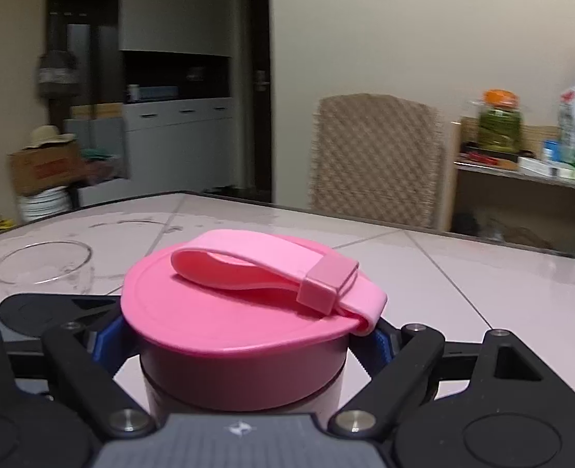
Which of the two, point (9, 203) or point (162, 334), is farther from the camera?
point (9, 203)

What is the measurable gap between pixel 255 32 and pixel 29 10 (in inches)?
71.88

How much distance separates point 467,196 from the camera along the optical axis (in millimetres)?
1133

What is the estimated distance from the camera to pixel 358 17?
1184 millimetres

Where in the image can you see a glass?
(43,266)

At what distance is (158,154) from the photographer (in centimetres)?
247.2

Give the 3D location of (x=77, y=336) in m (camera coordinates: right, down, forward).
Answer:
(-0.057, 0.029, 0.093)

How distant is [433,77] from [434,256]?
87.6 cm

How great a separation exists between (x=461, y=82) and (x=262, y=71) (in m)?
2.229

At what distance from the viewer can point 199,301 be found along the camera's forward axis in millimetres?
118

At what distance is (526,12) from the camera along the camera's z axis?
35.33 inches

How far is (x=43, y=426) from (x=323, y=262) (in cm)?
9.3

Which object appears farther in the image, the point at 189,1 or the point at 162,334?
the point at 189,1

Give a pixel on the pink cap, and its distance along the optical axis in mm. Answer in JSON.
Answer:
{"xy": [240, 318], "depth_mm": 111}

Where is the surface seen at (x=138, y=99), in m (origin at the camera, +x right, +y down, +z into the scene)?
(-0.989, -0.901, 2.349)

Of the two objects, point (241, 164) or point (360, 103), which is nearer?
point (360, 103)

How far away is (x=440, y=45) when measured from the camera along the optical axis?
3.536 feet

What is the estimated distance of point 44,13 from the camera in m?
1.733

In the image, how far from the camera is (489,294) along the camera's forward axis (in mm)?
388
